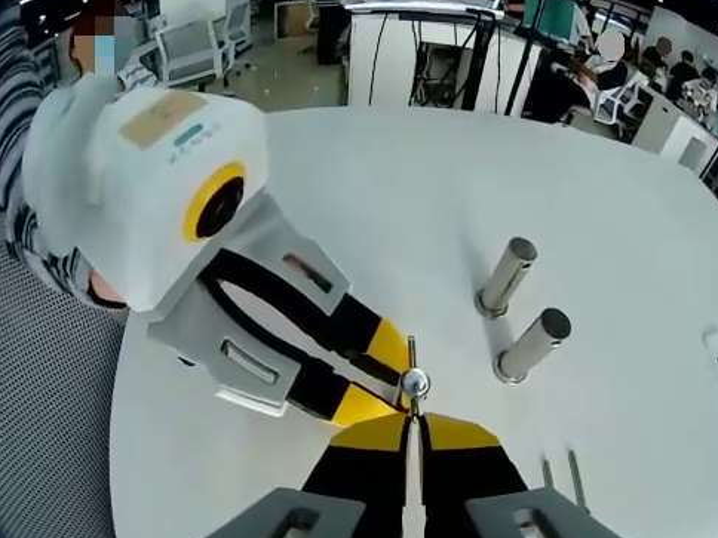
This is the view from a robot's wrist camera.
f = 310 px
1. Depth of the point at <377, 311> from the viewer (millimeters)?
roughly 216 mm
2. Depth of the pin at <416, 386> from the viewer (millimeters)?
roughly 121 mm
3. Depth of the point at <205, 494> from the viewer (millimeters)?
roughly 136 mm
